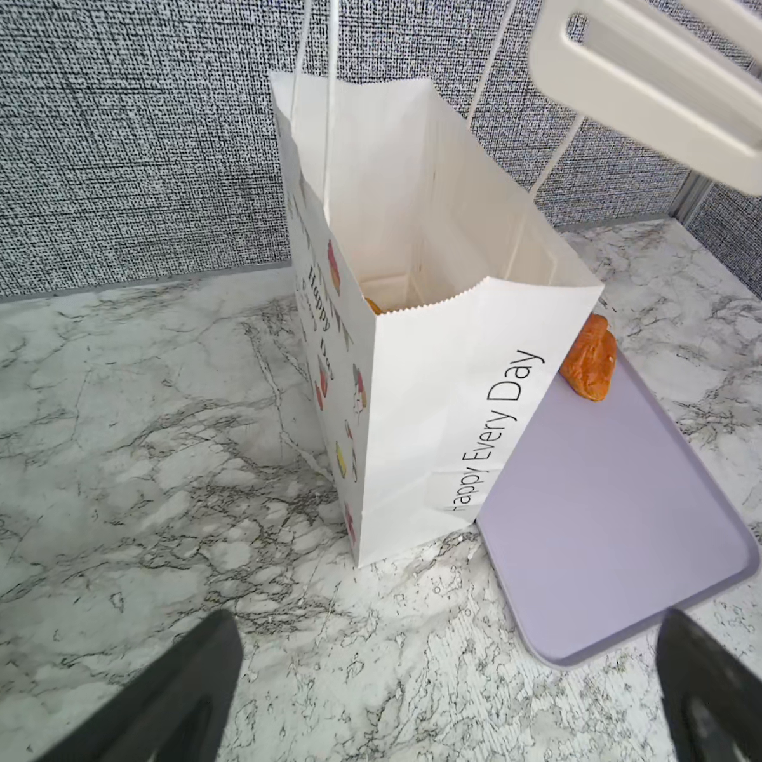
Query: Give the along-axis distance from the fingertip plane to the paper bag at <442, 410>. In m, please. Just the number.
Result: 0.143
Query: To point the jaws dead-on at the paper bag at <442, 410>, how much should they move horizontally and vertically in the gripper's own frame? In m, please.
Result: right by 0.002 and down by 0.026
